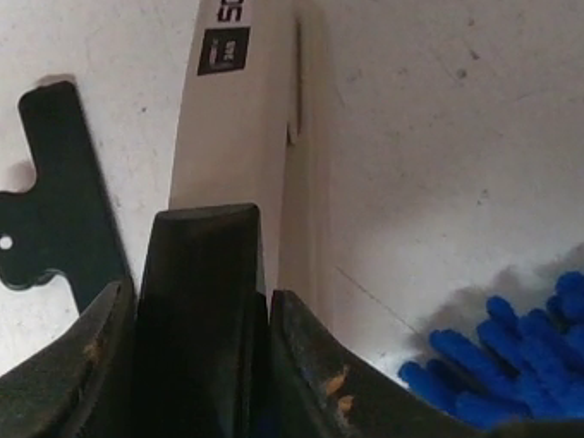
Query: What's the camera depth reading for the spot at column 267, row 425? I need it in inches. A rough figure will do.
Result: about 5 inches
Query: Distance from camera to the spot at column 212, row 395: does it exceed 12 inches? Reply YES or NO.
Result: NO
Query: How far away from the viewer does the spot at column 299, row 340 sit? I need it in inches. A rough figure will do.
Result: about 4 inches
Query: Distance from camera to the spot at column 136, row 210: does it exceed 15 inches? Reply YES or NO.
Result: NO
Query: Tell me how far it is between the spot at column 212, row 395 and the spot at column 136, row 210. I need it in inches. A rough figure will do.
Result: about 5 inches
